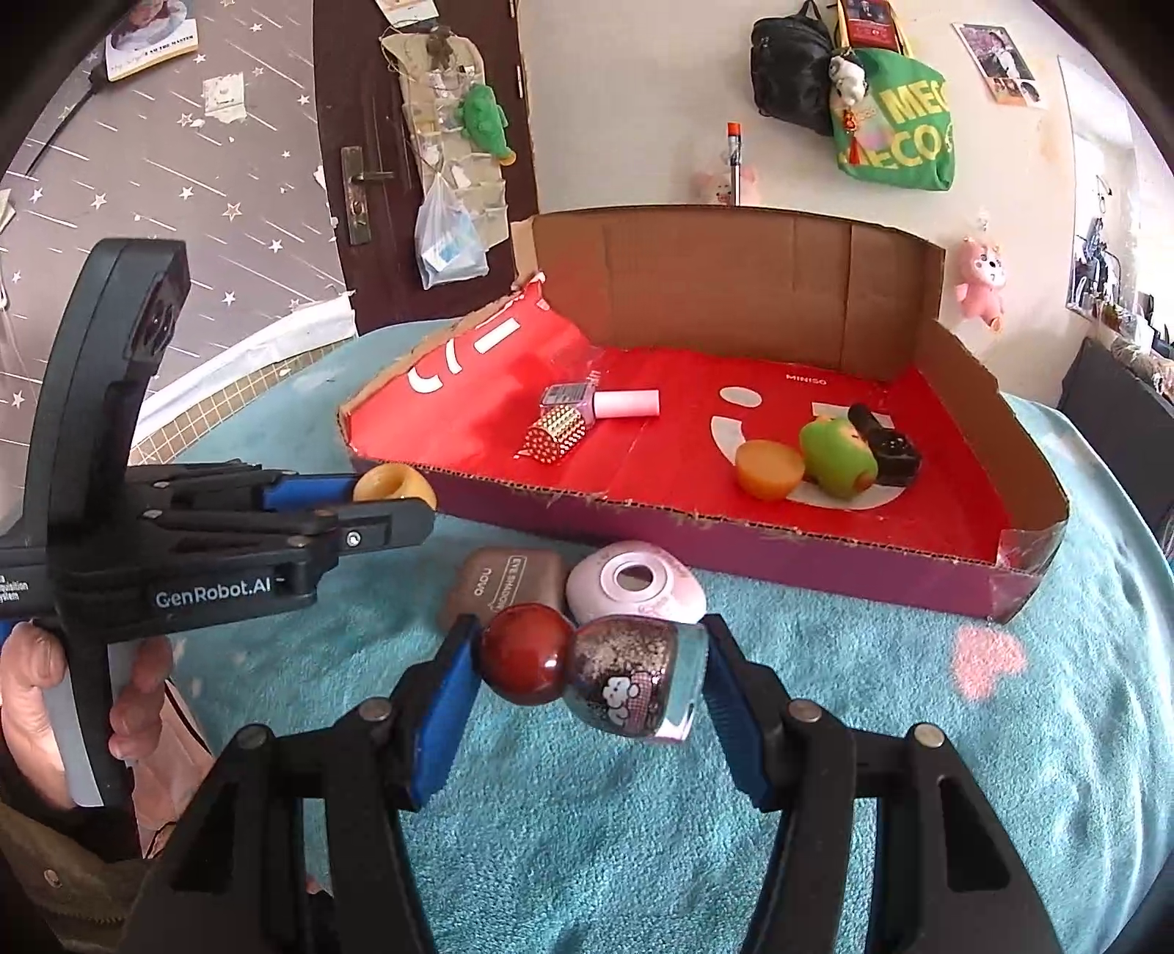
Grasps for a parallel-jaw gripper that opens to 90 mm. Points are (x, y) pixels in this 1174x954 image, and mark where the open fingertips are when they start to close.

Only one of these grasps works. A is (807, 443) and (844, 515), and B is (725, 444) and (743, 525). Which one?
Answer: A

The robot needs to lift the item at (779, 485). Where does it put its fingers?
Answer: [[781, 437], [836, 522]]

